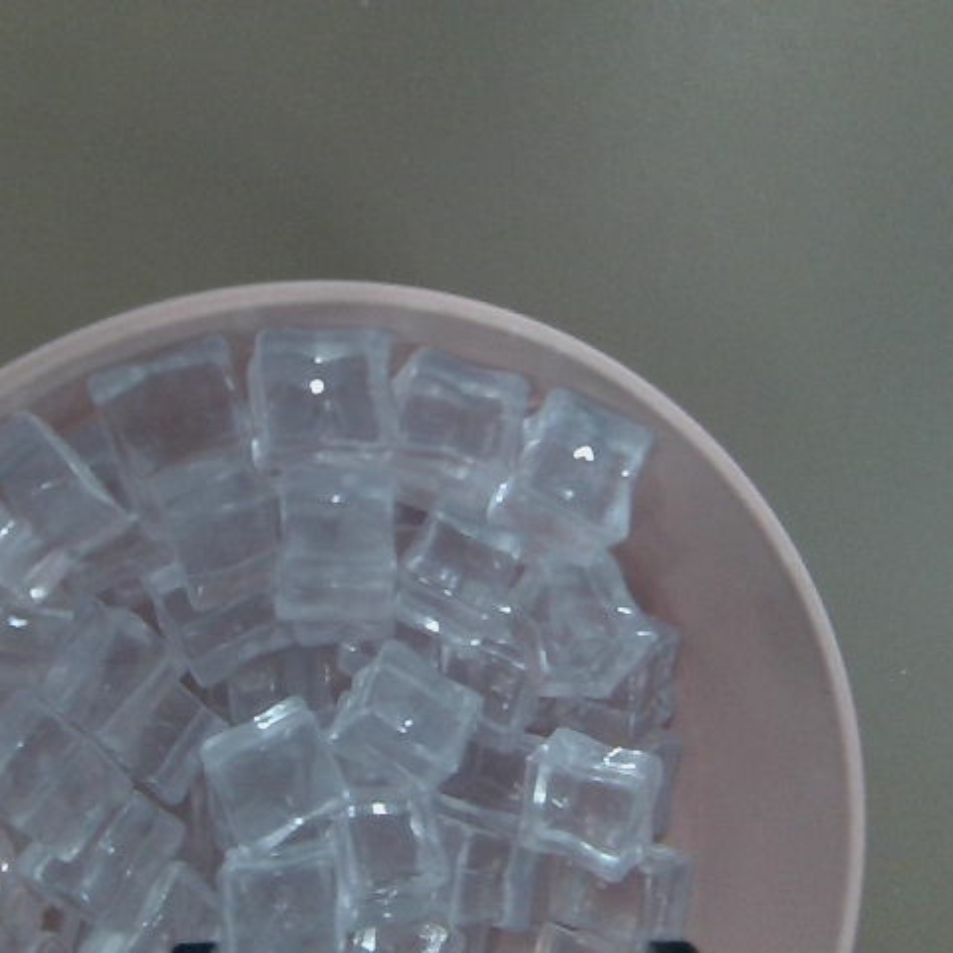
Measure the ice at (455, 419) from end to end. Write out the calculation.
Actual size: about 2.6 cm
Endpoints: (442, 496), (466, 361)
Size in the image = sqrt((466 - 442)^2 + (496 - 361)^2) = 137 px
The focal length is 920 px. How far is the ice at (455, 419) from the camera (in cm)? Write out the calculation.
Depth = focal length * actual size / size in the image = 920 * 2.6 / 137 = 17.5 cm
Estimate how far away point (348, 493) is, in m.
0.170
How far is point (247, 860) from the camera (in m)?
0.187
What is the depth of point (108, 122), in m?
0.231
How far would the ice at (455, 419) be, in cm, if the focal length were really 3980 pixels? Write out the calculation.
Depth = focal length * actual size / size in the image = 3980 * 2.6 / 137 = 75.5 cm
